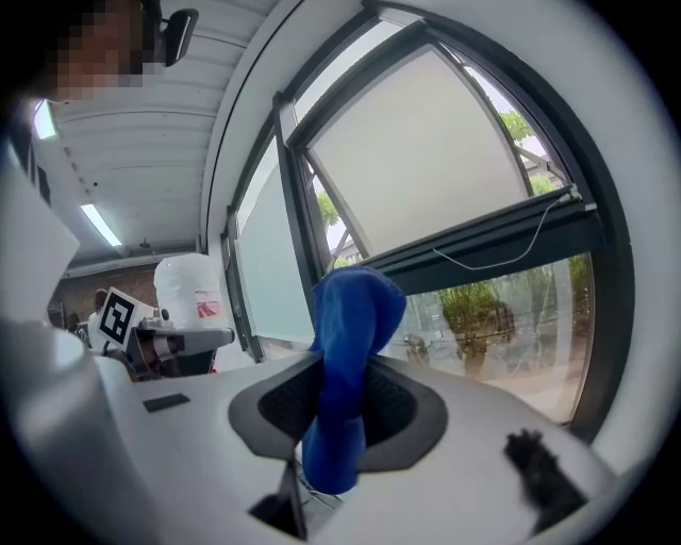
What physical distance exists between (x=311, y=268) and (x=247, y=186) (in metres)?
1.598

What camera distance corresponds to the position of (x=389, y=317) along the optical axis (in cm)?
9.9

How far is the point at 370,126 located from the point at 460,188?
46.3cm

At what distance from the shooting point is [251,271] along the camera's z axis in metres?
1.548

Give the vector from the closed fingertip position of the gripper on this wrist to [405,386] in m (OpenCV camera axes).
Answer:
(0.034, -0.005, -0.049)

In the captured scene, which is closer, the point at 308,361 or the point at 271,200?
the point at 308,361

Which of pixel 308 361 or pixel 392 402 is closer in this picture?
pixel 392 402

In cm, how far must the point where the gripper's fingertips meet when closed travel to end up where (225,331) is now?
17.1

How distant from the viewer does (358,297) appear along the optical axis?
0.312ft

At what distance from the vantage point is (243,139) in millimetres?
1106

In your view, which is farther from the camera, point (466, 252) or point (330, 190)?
point (330, 190)

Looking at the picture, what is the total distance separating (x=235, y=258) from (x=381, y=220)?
195.9 centimetres

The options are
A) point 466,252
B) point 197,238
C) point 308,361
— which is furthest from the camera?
point 197,238

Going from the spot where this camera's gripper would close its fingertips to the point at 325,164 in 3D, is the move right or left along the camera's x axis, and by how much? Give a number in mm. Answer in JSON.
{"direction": "left", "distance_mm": 86}

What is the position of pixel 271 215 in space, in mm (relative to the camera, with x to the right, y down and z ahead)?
(-512, -425, 1073)

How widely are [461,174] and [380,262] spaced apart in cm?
45.9

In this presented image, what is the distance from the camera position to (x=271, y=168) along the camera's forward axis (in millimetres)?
1125

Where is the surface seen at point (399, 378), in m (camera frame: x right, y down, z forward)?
(0.026, 0.048, 0.065)

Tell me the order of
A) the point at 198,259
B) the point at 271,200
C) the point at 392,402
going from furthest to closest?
the point at 271,200 > the point at 198,259 > the point at 392,402

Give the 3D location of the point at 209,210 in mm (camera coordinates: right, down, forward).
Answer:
(-1966, -943, 1878)

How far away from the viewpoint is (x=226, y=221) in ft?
7.410

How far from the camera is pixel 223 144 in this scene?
1.063 meters

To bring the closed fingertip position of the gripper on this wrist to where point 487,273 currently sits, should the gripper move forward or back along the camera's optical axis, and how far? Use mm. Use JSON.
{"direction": "forward", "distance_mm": 170}

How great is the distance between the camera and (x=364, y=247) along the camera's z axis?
2.752 feet

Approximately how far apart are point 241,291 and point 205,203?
1404 mm

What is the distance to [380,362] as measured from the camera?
0.081 metres

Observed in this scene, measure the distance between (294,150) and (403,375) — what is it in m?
0.975
